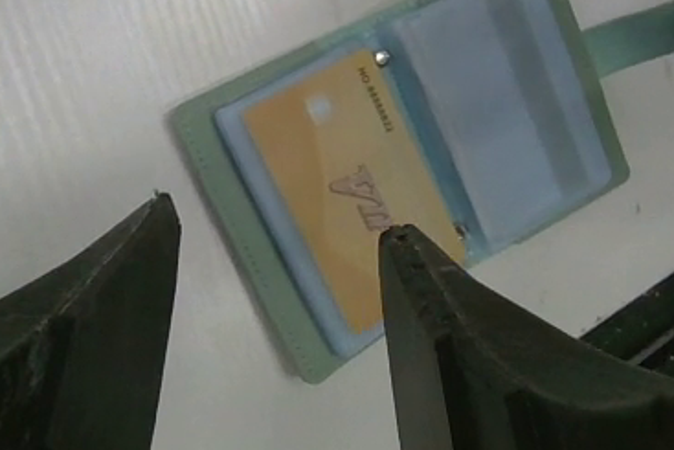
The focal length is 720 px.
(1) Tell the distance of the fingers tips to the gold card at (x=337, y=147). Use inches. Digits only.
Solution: 3.9
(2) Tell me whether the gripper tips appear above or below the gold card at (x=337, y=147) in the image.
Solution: below
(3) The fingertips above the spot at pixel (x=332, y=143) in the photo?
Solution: no
